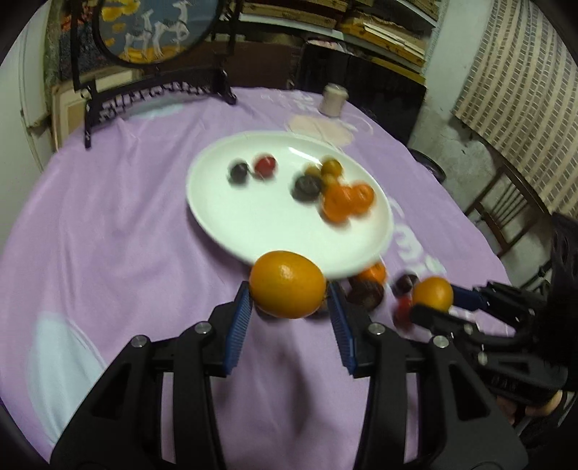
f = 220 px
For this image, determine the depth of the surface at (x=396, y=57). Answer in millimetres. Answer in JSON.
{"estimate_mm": 1042}
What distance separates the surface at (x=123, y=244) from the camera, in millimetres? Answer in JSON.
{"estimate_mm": 190}
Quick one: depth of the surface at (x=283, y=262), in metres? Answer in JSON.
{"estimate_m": 0.107}
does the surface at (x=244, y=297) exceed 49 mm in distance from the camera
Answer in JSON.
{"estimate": true}
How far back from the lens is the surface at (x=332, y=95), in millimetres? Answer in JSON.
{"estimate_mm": 513}
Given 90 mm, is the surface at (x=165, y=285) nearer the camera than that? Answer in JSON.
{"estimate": false}
